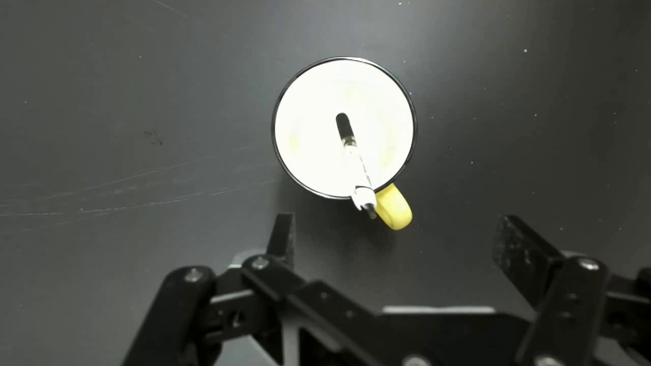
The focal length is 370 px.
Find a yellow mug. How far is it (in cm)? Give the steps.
Pixel: (347, 85)
Endpoints: (327, 197), (385, 69)
Size in pixels = √((385 - 327)² + (197 - 69)²) = 141 px
Actual size ≈ 9.3 cm
Depth = focal length × actual size / size in pixels = 370 × 9.3 / 141 = 24.4 cm
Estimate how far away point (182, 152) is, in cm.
33.0
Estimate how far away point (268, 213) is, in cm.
32.5
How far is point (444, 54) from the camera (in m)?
0.34
